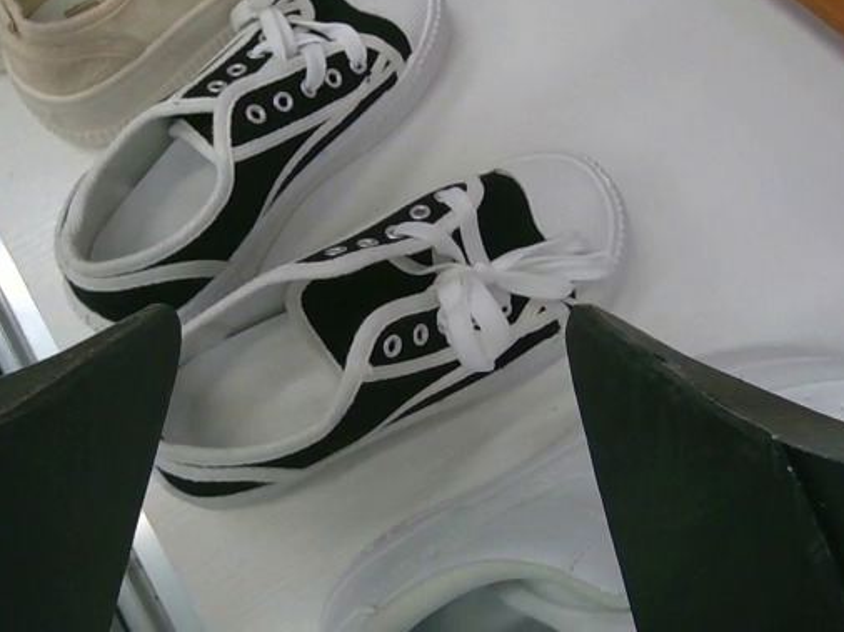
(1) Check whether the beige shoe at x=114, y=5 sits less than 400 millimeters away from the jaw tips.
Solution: yep
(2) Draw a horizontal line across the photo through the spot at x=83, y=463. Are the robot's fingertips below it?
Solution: nope
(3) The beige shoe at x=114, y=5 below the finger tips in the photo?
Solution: nope
